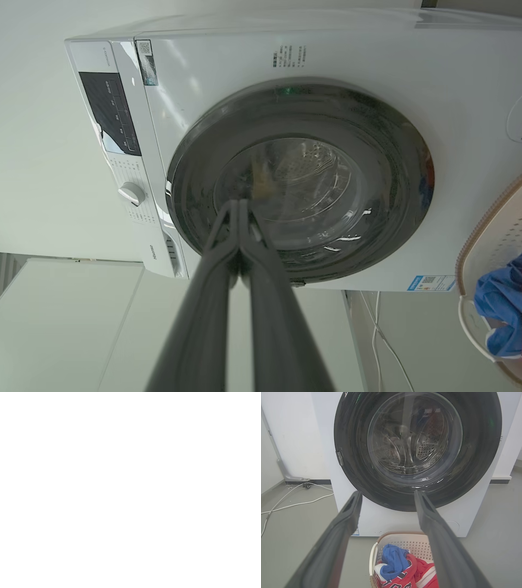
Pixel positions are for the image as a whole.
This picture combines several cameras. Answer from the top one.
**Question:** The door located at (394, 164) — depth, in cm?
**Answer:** 45.5 centimetres.

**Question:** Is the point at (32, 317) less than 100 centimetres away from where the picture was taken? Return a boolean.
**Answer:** False

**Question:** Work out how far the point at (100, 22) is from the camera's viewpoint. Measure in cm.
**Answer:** 82.8 centimetres.

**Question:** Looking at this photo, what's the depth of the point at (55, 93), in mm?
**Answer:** 965 millimetres.

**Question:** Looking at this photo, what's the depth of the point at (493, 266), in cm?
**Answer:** 53.9 centimetres.

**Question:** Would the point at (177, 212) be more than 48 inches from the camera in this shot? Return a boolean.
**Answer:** False

